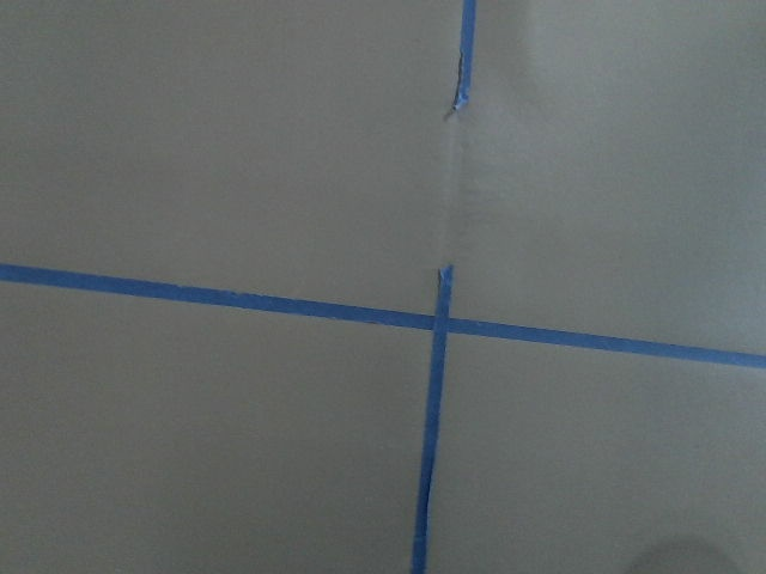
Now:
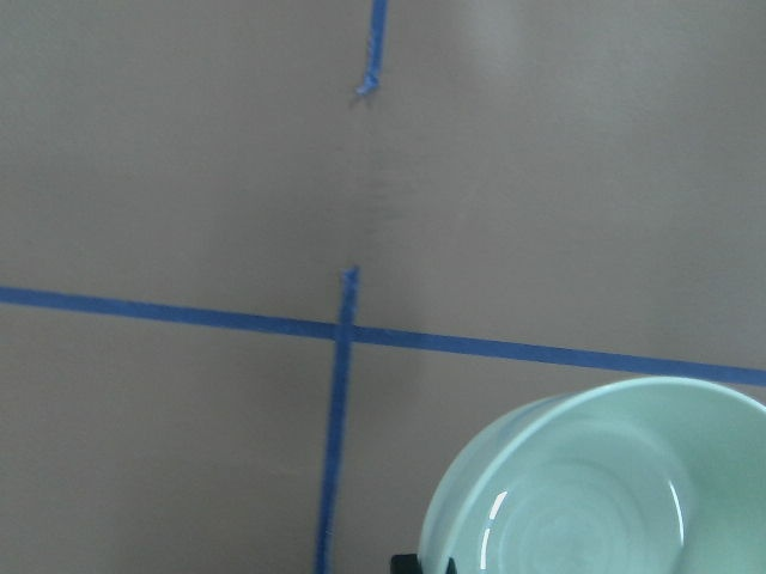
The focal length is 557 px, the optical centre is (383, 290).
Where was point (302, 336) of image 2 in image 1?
[405, 326]
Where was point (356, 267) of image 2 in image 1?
[450, 266]
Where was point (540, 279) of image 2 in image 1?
[598, 283]
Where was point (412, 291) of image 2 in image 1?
[497, 289]
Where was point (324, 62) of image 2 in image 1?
[422, 75]
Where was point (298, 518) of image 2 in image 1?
[405, 486]
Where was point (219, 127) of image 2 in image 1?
[328, 127]
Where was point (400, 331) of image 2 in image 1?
[487, 324]
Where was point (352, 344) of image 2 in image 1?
[448, 334]
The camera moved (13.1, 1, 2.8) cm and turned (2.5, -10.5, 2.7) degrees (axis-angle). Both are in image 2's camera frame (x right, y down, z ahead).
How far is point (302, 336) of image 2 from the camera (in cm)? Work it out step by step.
In image 1: (405, 326)
Lens distortion: small
Corrected for the turn = (405, 326) rotated by (-2.5, 10.5, -2.7) degrees = (512, 348)
Parallax in x = 512 − 302 = 210 px
Pixels from centre = 512 − 383 = 129 px
Depth = (focal length × move right − pixels from centre × move ahead) / parallax = (557 × 13.1 − 129 × 2.8) / 210 = (7296.7 − 361.2) / 210 = 6935.5 / 210 = 33.0 cm
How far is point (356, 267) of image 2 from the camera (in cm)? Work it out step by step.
In image 1: (450, 266)
Lens distortion: small
Corrected for the turn = (450, 266) rotated by (-2.5, 10.5, -2.7) degrees = (556, 284)
Parallax in x = 556 − 356 = 200 px
Pixels from centre = 556 − 383 = 173 px
Depth = (focal length × move right − pixels from centre × move ahead) / parallax = (557 × 13.1 − 173 × 2.8) / 200 = (7296.7 − 484.4) / 200 = 6812.3 / 200 = 34.1 cm
